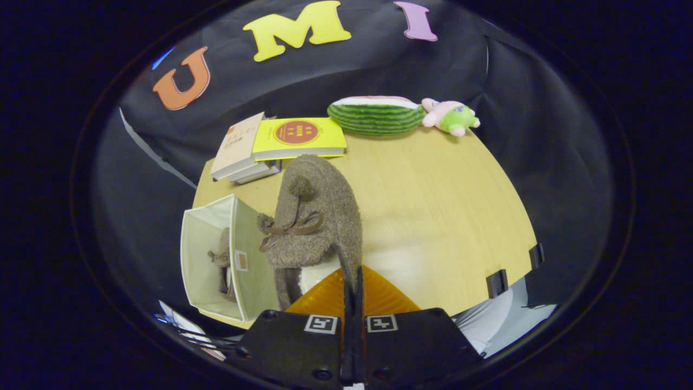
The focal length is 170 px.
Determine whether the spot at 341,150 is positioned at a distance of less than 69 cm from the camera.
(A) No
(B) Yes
(B)

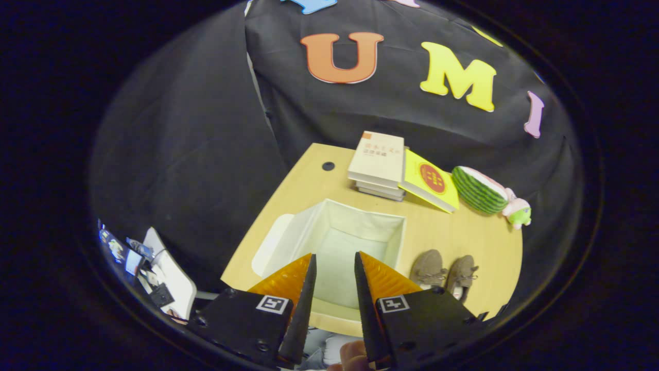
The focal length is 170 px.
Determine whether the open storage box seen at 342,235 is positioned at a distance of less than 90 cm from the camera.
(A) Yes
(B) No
(A)

